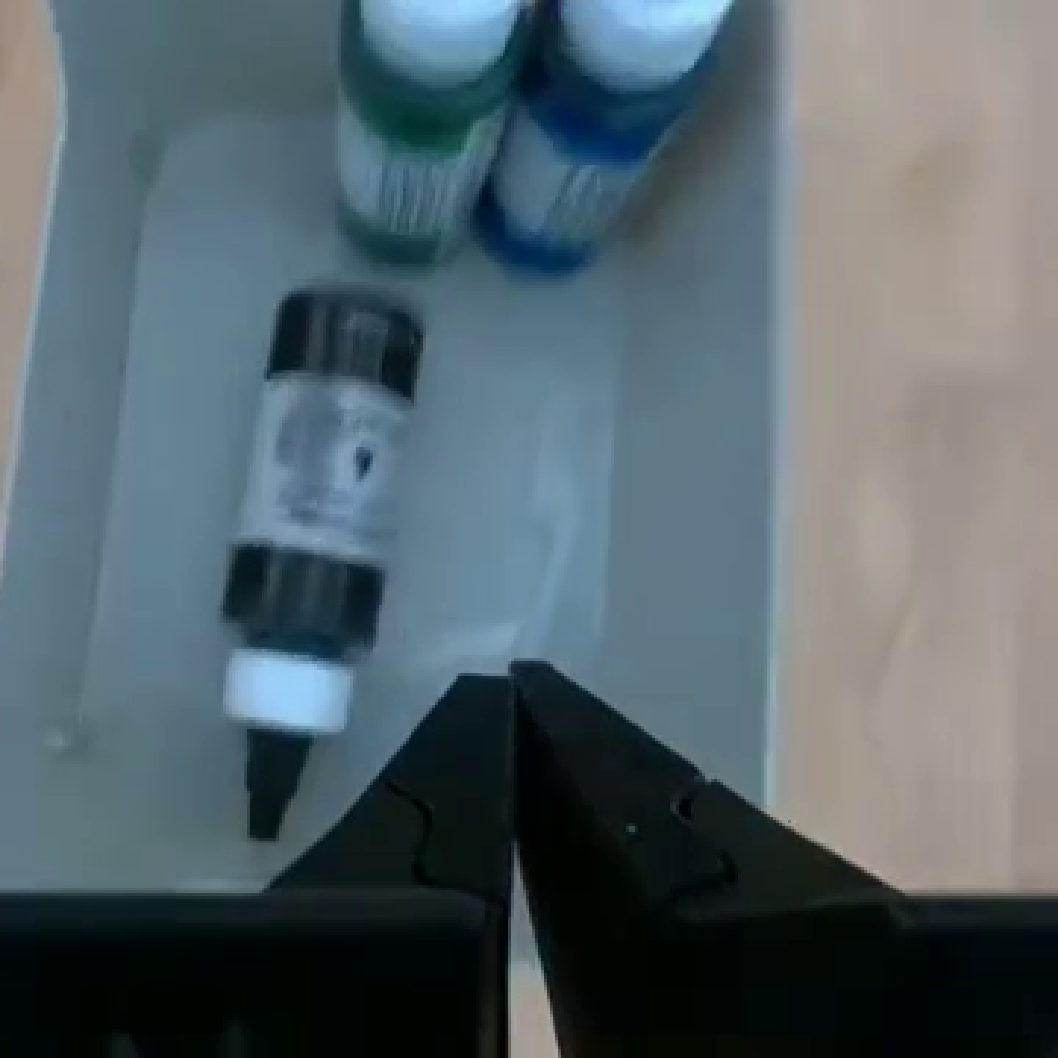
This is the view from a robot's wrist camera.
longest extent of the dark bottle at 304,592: 11.7 cm.
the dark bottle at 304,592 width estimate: 3.2 cm.
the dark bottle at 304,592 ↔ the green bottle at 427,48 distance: 10.1 cm.
